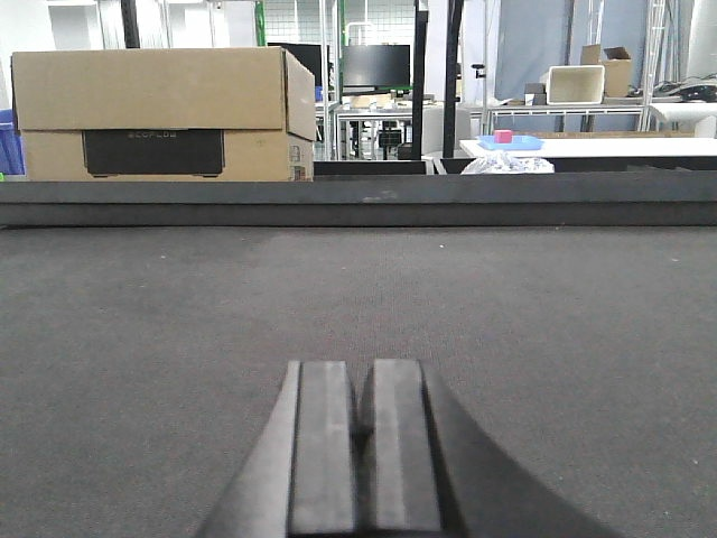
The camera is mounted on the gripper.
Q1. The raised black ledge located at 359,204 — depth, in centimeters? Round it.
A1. Maybe 92 cm.

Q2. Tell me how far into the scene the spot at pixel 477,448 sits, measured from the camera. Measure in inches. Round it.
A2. Estimated at 4 in.

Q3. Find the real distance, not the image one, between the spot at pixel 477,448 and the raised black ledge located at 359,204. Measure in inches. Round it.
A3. It comes to 33 in.

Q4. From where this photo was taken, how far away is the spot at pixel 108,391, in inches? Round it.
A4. 18 in, roughly.

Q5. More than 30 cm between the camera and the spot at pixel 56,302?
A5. yes

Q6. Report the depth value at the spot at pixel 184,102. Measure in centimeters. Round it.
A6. Depth: 92 cm.

